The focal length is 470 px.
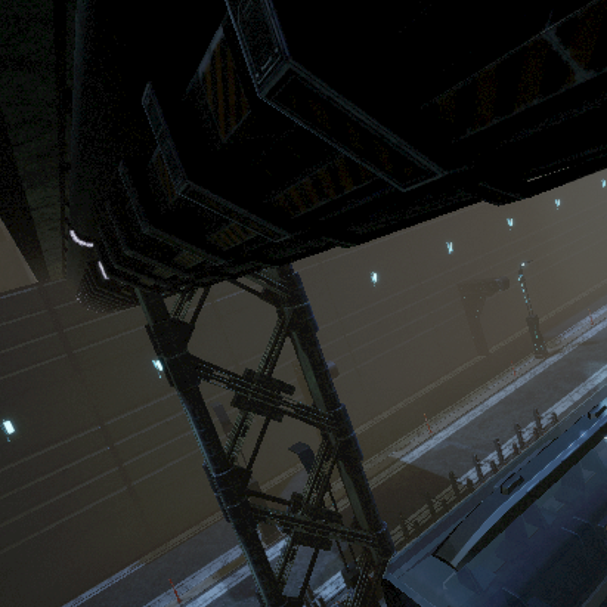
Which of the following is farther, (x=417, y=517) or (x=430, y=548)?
(x=417, y=517)

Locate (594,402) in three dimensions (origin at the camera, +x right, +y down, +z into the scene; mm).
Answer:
(12492, 4262, 18863)

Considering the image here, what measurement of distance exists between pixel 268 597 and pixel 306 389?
14.2 m

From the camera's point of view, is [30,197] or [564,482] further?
[564,482]

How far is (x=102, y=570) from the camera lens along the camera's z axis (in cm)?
2026

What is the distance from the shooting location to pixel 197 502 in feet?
71.9

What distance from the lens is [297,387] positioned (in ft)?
78.7

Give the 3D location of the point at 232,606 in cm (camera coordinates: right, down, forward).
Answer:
(-221, 980, 1551)

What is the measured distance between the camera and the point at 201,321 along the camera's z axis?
72.7 ft

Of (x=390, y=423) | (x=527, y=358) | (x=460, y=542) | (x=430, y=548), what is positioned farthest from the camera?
(x=527, y=358)

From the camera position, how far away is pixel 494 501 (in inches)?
299

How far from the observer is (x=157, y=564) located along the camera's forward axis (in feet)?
64.7

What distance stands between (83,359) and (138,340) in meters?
2.12

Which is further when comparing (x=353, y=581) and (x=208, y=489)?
(x=208, y=489)

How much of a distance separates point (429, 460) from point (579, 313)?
18.2 metres

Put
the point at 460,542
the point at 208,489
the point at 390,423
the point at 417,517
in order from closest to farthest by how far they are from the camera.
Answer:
the point at 460,542, the point at 417,517, the point at 208,489, the point at 390,423

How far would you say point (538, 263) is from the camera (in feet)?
106

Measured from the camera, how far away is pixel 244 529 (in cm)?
900

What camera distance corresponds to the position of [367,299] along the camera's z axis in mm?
26226

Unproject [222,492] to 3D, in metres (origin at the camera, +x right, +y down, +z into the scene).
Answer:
(-1.46, 3.51, 8.95)

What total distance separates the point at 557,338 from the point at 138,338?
23.3 meters

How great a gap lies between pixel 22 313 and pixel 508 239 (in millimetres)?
27958

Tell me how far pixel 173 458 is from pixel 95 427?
136 inches
